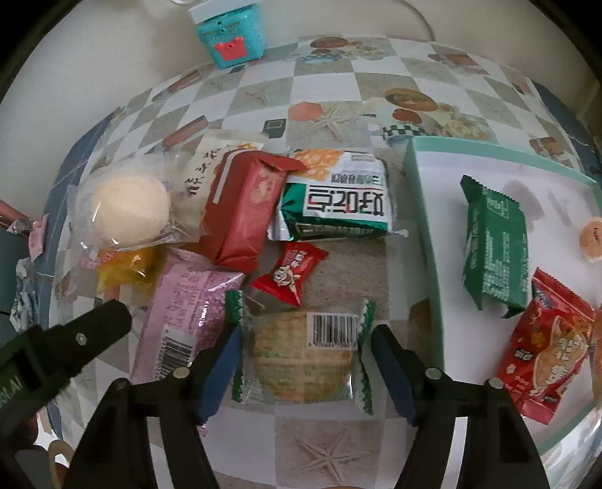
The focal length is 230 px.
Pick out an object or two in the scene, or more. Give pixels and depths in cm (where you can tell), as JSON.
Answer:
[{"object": "red packet", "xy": [545, 350]}, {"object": "bagged round bun", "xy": [127, 210], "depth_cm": 9.5}, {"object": "small red candy", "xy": [289, 272], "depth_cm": 12.0}, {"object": "green-and-white packet", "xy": [334, 199], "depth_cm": 11.6}, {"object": "pink packet", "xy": [180, 320], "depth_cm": 10.4}, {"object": "red box", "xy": [245, 210], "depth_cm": 10.8}]

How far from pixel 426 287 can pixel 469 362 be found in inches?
2.19

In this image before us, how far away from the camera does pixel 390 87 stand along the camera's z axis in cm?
16.6

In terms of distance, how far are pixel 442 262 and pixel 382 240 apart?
0.131 feet

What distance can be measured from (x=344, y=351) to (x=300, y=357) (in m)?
0.021

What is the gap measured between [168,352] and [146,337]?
0.017m

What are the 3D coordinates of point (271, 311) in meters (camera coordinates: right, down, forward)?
(-0.020, 0.027, 0.131)

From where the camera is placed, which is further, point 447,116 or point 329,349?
point 447,116

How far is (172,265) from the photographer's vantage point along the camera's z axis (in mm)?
123

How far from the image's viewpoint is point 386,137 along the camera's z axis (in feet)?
0.493

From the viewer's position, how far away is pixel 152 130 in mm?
209

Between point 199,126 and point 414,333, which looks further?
point 199,126

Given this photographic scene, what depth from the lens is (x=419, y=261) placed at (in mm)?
126

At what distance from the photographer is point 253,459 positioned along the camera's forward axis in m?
0.109

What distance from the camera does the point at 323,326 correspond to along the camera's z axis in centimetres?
10.6

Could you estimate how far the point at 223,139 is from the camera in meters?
0.158

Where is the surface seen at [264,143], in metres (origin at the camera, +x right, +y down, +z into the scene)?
(-0.031, -0.093, 0.157)

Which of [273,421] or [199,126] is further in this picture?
[199,126]
